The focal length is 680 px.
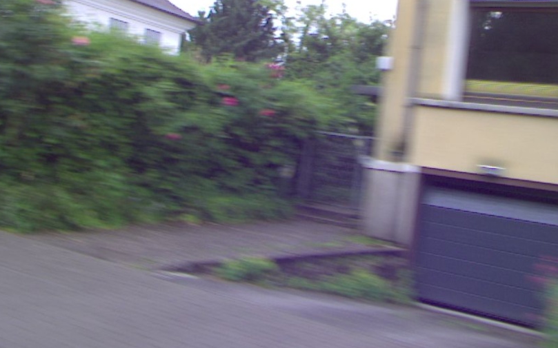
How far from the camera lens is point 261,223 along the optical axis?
11.5 m

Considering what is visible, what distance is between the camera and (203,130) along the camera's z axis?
1036cm

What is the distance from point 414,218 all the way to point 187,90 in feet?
13.0

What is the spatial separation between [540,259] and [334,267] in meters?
2.90

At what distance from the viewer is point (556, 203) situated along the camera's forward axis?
9377 millimetres

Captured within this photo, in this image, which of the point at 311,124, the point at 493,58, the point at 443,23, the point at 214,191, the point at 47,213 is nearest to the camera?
the point at 47,213

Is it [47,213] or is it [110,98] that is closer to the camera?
[47,213]

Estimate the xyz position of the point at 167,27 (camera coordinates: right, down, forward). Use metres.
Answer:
(-4.85, -6.17, 29.74)

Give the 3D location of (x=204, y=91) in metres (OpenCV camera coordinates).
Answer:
(-1.23, -1.32, 11.36)

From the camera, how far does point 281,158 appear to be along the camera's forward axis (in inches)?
479

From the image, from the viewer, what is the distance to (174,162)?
10.6 metres

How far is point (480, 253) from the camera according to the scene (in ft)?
32.2

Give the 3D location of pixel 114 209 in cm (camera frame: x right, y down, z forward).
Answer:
(-221, 46, 926)

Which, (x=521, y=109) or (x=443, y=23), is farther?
(x=443, y=23)

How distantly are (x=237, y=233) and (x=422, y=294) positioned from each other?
293 centimetres

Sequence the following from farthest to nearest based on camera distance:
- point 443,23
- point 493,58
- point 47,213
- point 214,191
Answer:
point 493,58, point 214,191, point 443,23, point 47,213

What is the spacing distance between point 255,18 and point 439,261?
32389mm

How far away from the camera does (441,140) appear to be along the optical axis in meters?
9.95

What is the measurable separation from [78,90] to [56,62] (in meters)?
1.41

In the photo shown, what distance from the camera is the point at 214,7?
4193cm

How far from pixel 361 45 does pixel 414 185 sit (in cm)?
2444

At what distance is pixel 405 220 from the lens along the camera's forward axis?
10.2 meters

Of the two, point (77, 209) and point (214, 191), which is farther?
point (214, 191)
